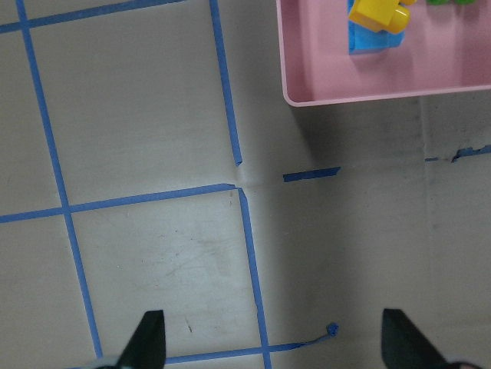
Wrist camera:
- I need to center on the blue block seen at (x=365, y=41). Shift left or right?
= right
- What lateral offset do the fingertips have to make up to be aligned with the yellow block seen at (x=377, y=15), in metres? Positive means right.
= 0.123
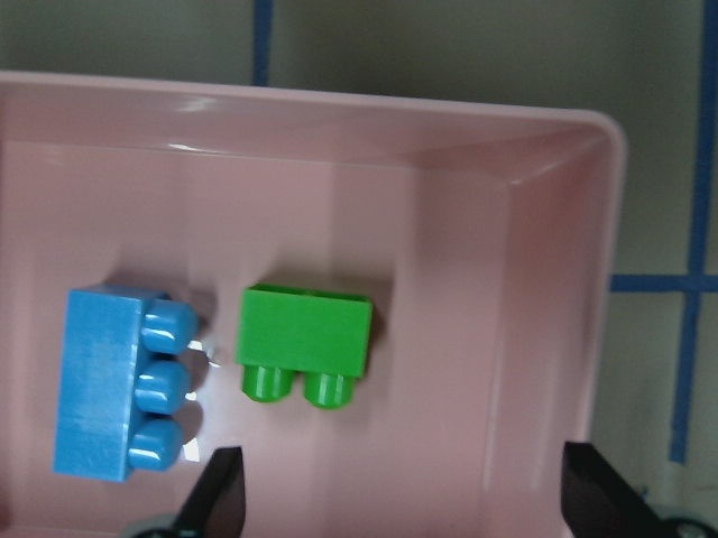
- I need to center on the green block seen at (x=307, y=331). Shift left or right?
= left
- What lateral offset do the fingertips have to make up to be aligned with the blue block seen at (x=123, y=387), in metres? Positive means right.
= -0.129
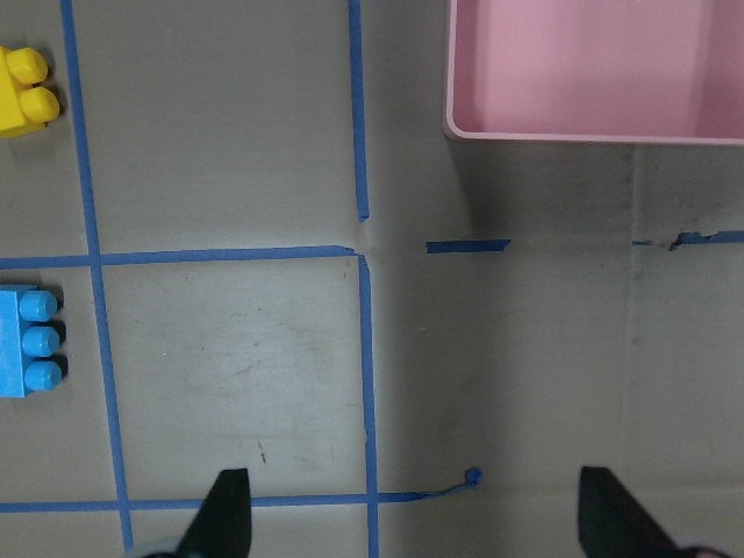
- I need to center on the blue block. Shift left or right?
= left
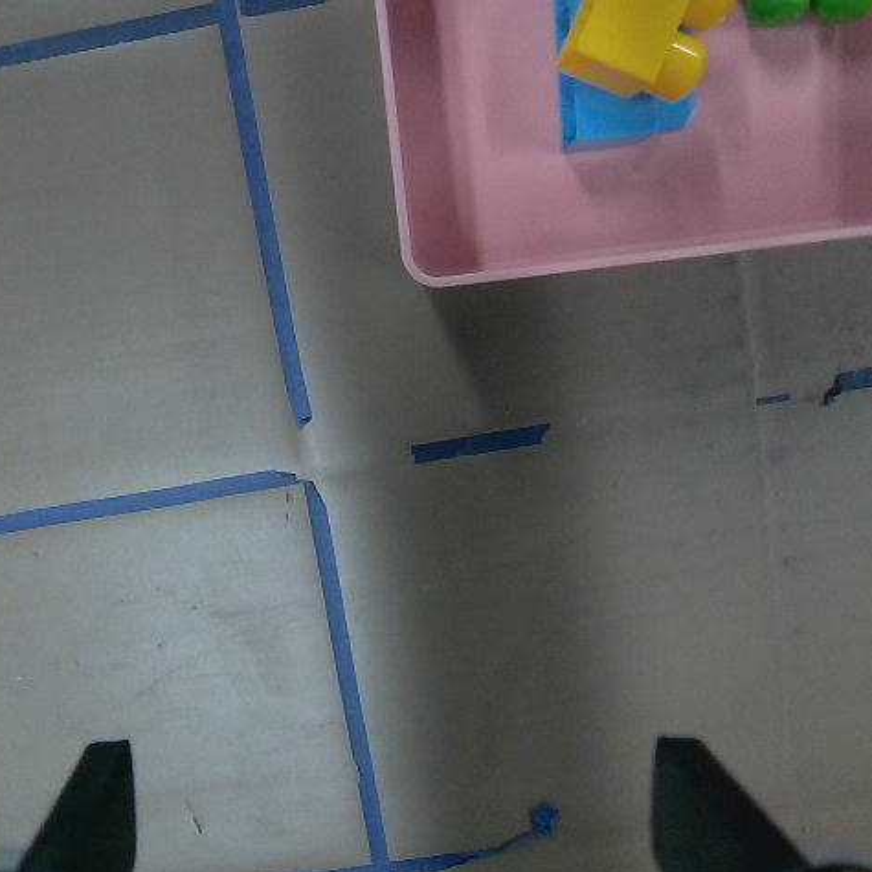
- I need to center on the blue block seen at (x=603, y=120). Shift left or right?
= right
